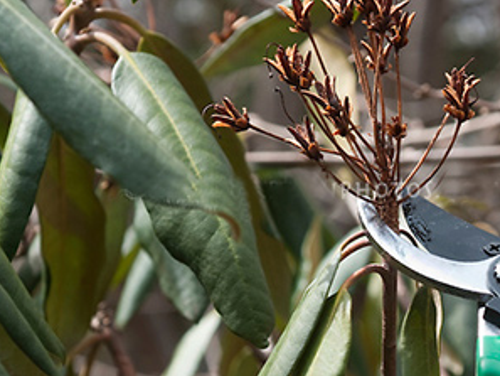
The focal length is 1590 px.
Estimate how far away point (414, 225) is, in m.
0.523
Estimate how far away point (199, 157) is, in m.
0.478
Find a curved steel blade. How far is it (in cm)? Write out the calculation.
Position in the image: (428, 262)
Edges: (359, 220), (490, 292)
Apparent size = √((490 − 359)² + (292 − 220)²) = 149 px
Physical size ≈ 4.8 cm
Depth = focal length × physical size ÷ apparent size = 1590 × 4.8 ÷ 149 = 51.2 cm
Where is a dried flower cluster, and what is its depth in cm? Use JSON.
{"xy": [377, 95], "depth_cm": 51.3}
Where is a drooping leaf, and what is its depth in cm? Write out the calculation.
Position in the image: (211, 188)
Edges: (137, 53), (261, 343)
Apparent size = √((261 − 137)² + (343 − 53)²) = 315 px
Physical size ≈ 9.7 cm
Depth = focal length × physical size ÷ apparent size = 1590 × 9.7 ÷ 315 = 49.0 cm
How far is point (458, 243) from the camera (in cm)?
52.6
